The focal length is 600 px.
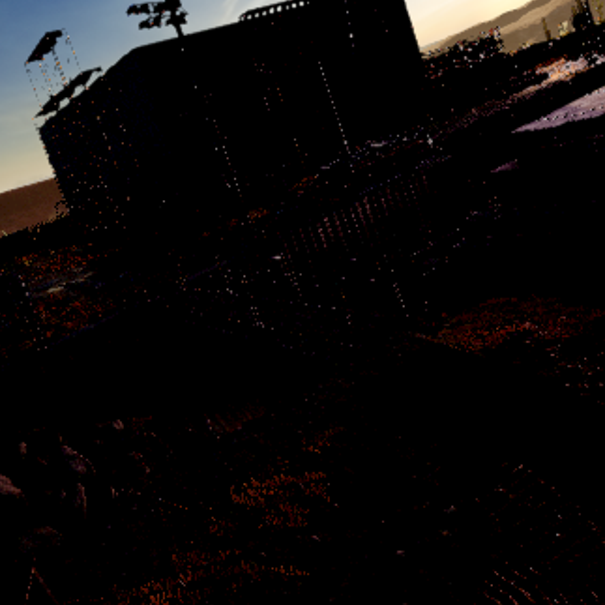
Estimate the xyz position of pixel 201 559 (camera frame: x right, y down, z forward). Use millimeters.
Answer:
(-1381, 3272, 8346)

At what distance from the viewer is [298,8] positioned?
4070 cm

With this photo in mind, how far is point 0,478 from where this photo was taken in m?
17.3

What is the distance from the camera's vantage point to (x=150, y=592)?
802cm

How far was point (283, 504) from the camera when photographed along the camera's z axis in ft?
29.3

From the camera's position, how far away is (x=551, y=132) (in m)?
12.5

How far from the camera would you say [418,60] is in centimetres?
4787

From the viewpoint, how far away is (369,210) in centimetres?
2862

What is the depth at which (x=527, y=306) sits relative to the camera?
1240cm

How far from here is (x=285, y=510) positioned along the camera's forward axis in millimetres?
8787
